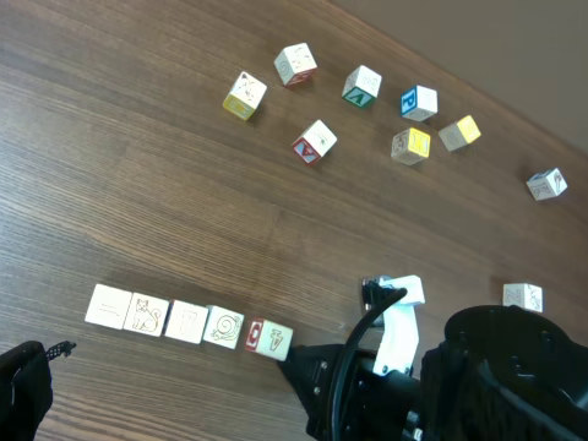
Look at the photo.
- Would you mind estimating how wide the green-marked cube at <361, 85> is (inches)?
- ~1.5 inches
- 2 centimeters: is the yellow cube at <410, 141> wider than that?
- yes
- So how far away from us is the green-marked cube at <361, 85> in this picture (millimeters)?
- ~443 millimeters
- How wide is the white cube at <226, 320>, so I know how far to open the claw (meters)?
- ~0.029 meters
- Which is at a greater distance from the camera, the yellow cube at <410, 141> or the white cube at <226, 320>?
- the yellow cube
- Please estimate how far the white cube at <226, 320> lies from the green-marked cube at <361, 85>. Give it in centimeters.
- ~29.7 centimeters
